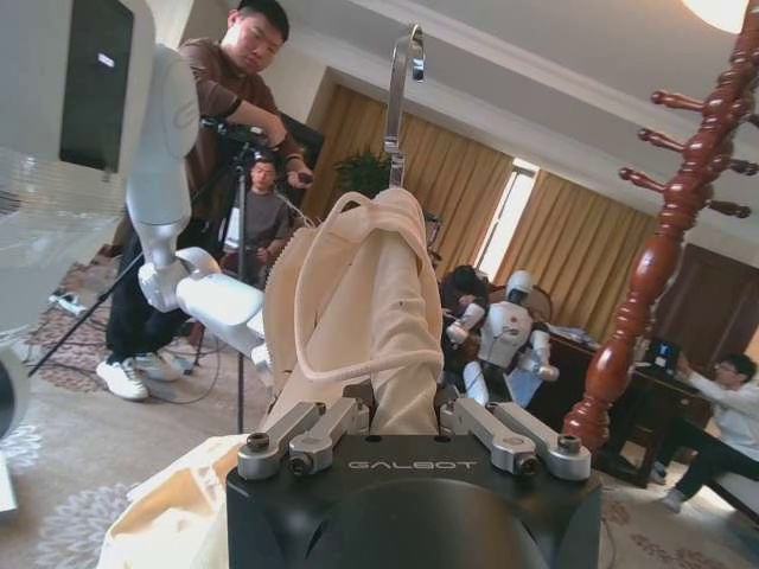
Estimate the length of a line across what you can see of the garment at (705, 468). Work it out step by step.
Real size: about 47.5 cm
Edge pixels: (688, 498), (722, 441)
Size in the image = sqrt((722 - 688)^2 + (498 - 441)^2) = 66 px
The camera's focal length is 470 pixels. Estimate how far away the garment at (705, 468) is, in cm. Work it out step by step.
Distance from the camera = focal length * real size / size in the image = 470 * 47.5 / 66 = 338.3 cm
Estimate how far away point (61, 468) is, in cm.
142.2
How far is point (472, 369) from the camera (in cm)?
278.8
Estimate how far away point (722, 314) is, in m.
4.47
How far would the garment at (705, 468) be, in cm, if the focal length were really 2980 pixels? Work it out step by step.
Distance from the camera = focal length * real size / size in the image = 2980 * 47.5 / 66 = 2144.7 cm
